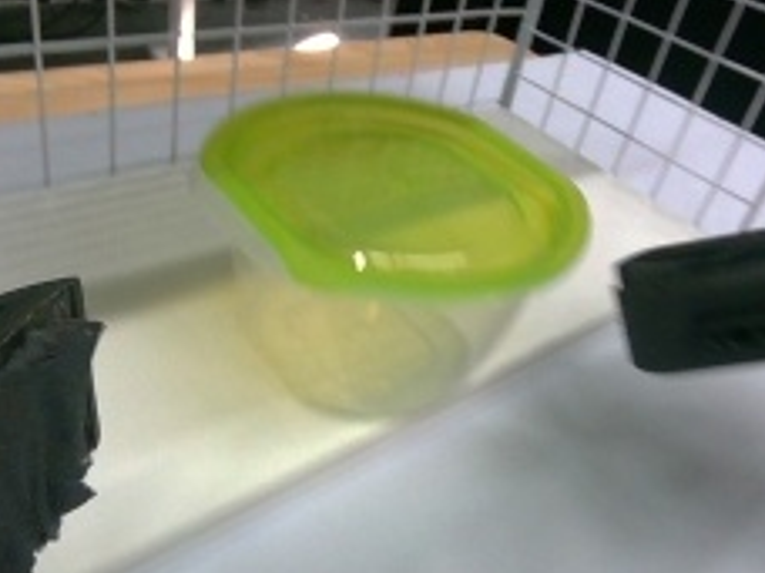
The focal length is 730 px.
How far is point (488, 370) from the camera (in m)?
0.244
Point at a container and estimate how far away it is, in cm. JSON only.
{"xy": [400, 222], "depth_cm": 21.7}
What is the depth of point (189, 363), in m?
0.217
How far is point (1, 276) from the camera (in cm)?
22.9
